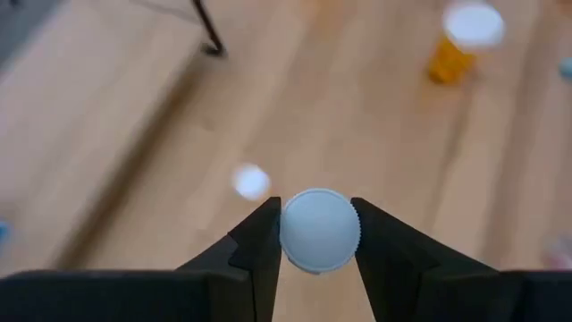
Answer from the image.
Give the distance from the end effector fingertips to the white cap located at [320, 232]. 18 millimeters
